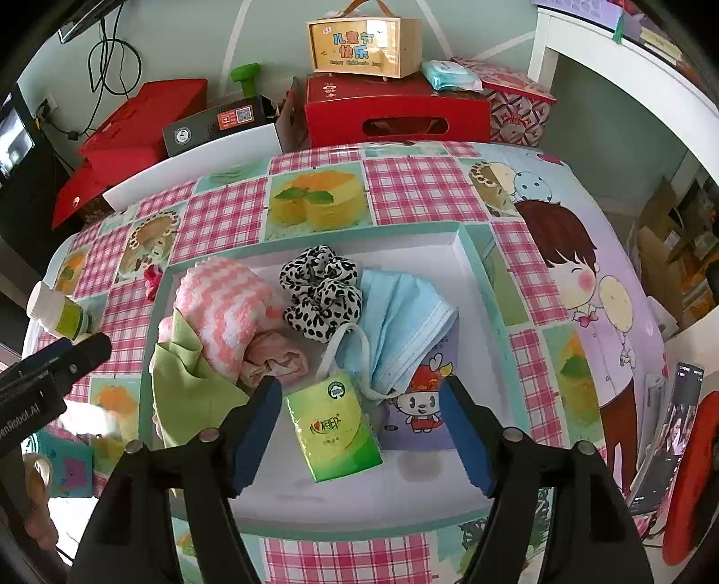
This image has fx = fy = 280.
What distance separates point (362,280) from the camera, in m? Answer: 0.203 m
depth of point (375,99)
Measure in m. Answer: 0.352 m
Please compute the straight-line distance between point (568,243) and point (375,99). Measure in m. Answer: 0.356 m
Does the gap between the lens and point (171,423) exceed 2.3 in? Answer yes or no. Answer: yes
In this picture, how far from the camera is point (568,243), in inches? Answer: 9.4 in
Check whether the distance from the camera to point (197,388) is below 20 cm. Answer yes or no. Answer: yes
